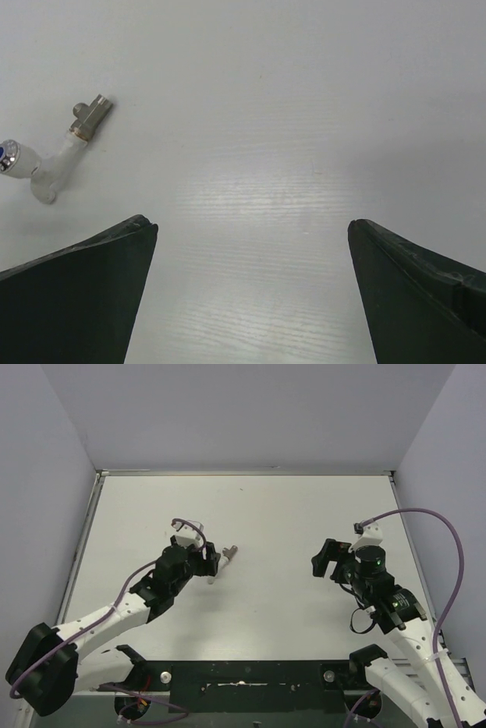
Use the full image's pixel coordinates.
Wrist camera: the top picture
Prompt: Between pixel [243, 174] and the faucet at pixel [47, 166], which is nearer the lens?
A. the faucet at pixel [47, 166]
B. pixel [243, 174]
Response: B. pixel [243, 174]

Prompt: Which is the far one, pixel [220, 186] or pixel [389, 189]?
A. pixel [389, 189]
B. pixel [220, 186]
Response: B. pixel [220, 186]

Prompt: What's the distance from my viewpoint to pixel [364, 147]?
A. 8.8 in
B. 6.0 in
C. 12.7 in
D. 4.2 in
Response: C. 12.7 in

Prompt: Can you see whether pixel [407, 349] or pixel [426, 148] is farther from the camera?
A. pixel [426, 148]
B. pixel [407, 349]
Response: A. pixel [426, 148]

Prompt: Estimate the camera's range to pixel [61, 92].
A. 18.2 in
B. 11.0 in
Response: A. 18.2 in

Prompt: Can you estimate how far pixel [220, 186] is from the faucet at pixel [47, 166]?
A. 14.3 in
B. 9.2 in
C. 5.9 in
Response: B. 9.2 in

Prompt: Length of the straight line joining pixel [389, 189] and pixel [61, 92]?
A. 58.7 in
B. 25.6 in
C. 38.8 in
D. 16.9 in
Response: D. 16.9 in

